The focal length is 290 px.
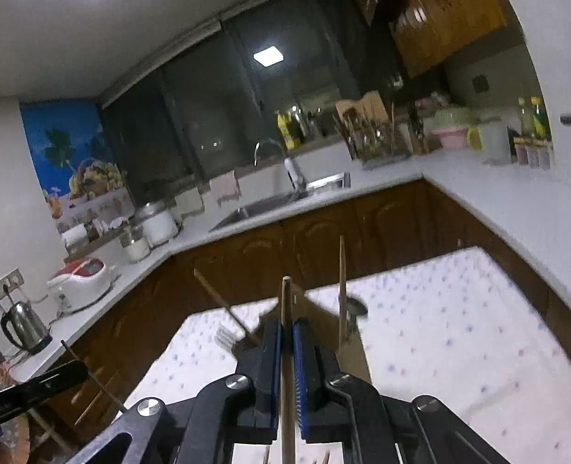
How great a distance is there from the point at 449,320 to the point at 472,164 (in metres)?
0.87

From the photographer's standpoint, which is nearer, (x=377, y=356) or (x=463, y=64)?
(x=377, y=356)

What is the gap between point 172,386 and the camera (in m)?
0.49

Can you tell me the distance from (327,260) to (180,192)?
51.33 inches

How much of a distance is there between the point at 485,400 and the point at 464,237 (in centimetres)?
67.4

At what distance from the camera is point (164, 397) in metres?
0.46

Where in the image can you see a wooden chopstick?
[287, 396]

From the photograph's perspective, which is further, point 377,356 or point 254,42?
point 254,42

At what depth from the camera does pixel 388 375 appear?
13.88 inches

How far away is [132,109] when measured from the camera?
2.09 metres

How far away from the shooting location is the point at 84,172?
5.947 ft

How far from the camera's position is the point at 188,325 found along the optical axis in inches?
28.31

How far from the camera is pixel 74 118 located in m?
1.77

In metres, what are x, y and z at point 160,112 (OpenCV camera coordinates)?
(-1.024, -1.004, 2.070)

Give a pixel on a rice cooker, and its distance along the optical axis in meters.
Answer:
(84,280), 1.055 meters

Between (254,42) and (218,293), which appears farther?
(254,42)

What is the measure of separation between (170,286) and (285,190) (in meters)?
0.95

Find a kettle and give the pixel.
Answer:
(24,327)

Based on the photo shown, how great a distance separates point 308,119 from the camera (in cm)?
176.6

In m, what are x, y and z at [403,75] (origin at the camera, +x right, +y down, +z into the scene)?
(0.799, -1.081, 1.620)
